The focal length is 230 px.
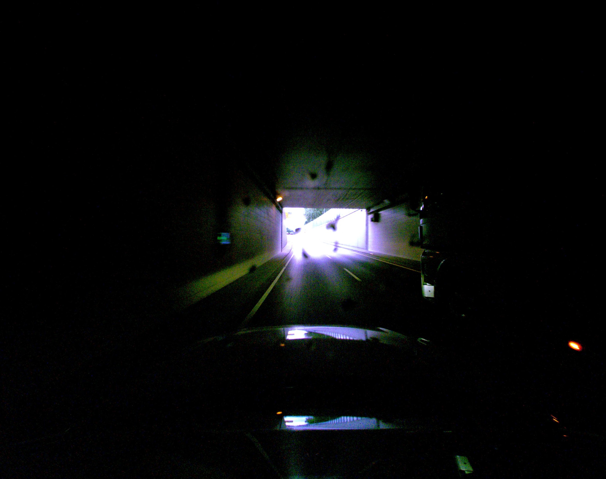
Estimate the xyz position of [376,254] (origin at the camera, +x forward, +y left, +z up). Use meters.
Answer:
(18.10, -5.52, -1.28)

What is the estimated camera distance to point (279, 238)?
21.0 meters

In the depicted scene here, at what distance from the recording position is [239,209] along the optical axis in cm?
791

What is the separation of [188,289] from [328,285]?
13.9ft

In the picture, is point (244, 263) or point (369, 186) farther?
point (369, 186)

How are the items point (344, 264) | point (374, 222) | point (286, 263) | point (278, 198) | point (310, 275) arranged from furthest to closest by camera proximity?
point (374, 222), point (278, 198), point (286, 263), point (344, 264), point (310, 275)

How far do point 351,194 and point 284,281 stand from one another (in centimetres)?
1007

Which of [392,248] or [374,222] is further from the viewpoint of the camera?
[374,222]

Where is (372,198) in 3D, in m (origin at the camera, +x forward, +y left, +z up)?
(17.97, -5.14, 3.10)

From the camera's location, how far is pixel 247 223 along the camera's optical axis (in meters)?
9.14

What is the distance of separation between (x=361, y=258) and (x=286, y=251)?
9776mm

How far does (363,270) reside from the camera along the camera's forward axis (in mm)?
10742

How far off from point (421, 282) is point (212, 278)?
4.85 m

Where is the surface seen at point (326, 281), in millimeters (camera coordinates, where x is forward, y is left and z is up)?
(8110, -671, -1528)

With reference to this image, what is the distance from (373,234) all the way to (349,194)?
6.93m

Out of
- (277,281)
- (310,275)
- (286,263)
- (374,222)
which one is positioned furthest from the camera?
(374,222)

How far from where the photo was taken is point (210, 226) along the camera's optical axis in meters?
5.56

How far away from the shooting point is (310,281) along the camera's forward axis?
818 centimetres

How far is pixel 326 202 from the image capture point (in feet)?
65.7

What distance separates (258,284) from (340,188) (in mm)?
9252

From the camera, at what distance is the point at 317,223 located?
237ft

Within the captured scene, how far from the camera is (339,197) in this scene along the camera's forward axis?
1780 cm

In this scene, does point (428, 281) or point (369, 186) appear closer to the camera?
point (428, 281)
